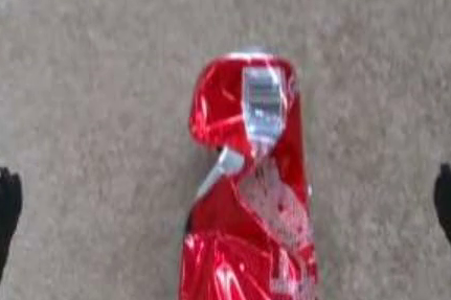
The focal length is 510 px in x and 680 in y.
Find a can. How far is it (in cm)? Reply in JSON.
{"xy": [252, 234], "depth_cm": 22.0}
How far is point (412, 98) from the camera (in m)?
0.311
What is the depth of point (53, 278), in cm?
27.2
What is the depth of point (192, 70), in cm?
31.5
